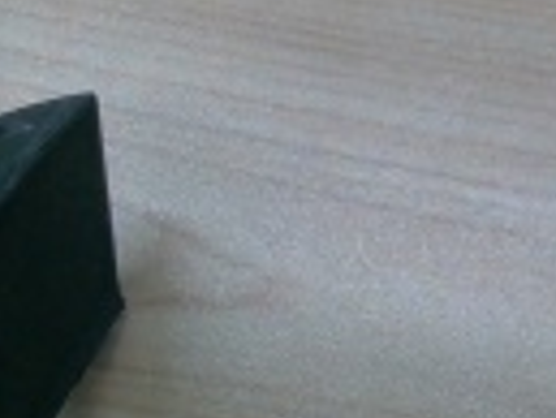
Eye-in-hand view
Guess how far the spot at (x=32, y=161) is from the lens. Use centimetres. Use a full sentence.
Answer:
The range from the camera to the spot at (x=32, y=161) is 7.8 centimetres.
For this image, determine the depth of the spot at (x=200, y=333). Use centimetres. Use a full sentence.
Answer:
Looking through the camera, the spot at (x=200, y=333) is about 10.4 centimetres away.
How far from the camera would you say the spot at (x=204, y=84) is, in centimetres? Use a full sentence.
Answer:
Seen from the camera, the spot at (x=204, y=84) lies at a depth of 11.5 centimetres.
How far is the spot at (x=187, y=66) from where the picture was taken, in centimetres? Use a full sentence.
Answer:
Seen from the camera, the spot at (x=187, y=66) lies at a depth of 11.6 centimetres.
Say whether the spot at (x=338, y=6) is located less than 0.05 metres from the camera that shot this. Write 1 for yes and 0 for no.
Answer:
0
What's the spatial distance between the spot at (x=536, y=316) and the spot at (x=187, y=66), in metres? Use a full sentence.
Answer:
The distance separating the spot at (x=536, y=316) and the spot at (x=187, y=66) is roughly 0.051 metres.
